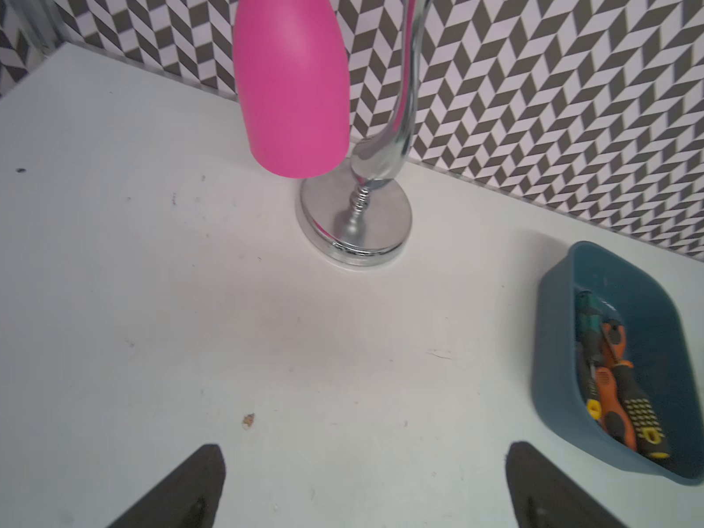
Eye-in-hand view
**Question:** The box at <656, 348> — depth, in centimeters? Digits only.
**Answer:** 38.2

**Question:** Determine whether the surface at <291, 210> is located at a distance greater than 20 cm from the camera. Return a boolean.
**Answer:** true

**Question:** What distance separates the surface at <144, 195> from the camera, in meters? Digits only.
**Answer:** 0.325

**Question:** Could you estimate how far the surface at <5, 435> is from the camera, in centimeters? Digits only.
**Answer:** 19.9

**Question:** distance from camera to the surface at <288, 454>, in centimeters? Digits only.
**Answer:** 24.4

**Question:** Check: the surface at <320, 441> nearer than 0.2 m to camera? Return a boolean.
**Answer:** false

